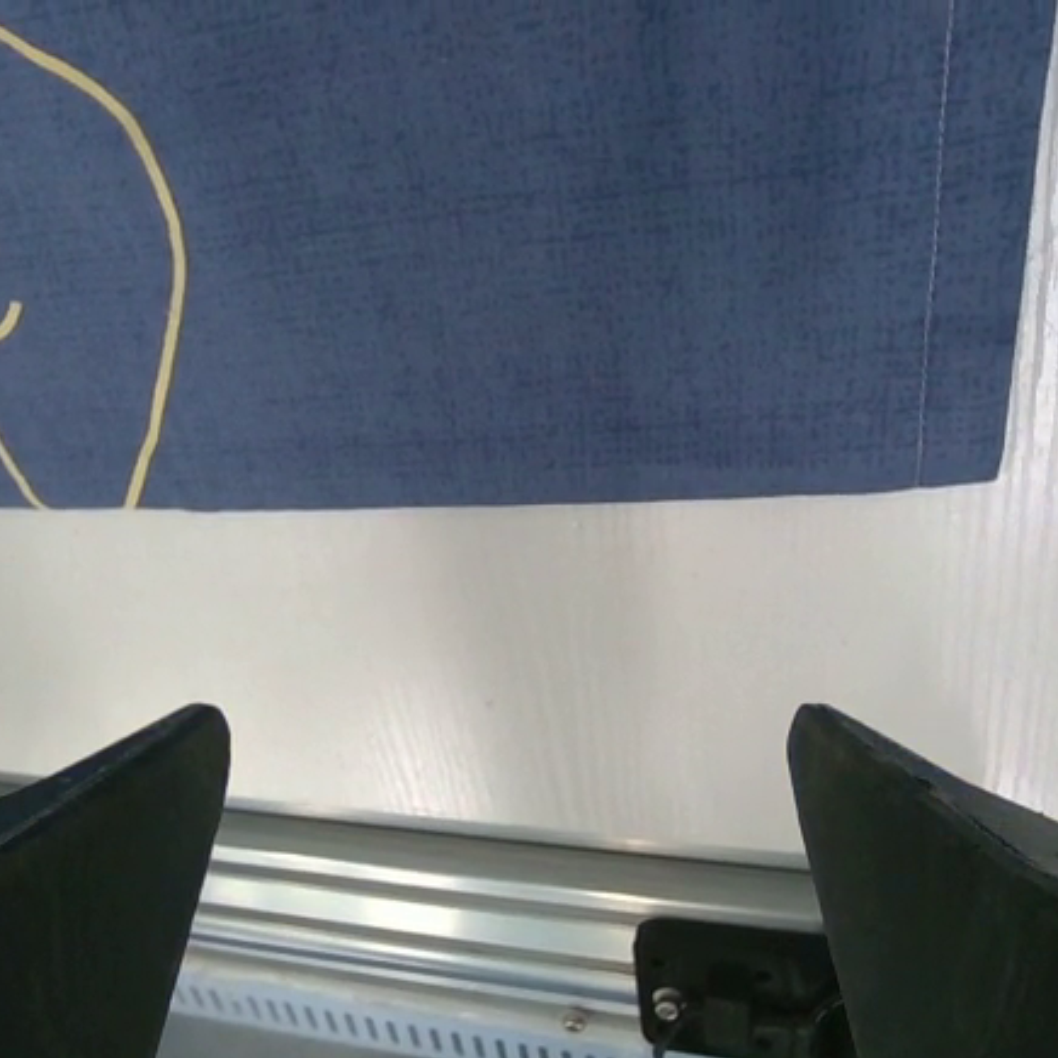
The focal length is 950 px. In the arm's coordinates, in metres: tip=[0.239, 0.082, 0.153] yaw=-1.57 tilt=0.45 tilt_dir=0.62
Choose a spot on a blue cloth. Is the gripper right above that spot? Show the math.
Blue cloth: at (95, 253)
Spot straight below the gripper: (643, 429)
Gap right in the picture: about -0.168 m
Gap up in the picture: about 0.038 m
Picture right, in the arm's axes = (cos(yaw), sin(yaw)) = (cos(-1.57), sin(-1.57)) = (0.001, -1.000)
Picture up, in the arm's axes = (-sin(yaw), cos(yaw)) = (1.000, 0.001)
Move = gap right * picture right + gap up * picture up = -0.168 * (0.001, -1.000) + 0.038 * (1.000, 0.001) = (0.038, 0.168) m
Target = tip + move = (0.239, 0.082) + (0.038, 0.168) = (0.277, 0.250) m
Distance to move = sqrt(0.038^2 + 0.168^2) = 0.172 m
Lined up (within 0.02 m)? 0.172 >= 0.02, so no
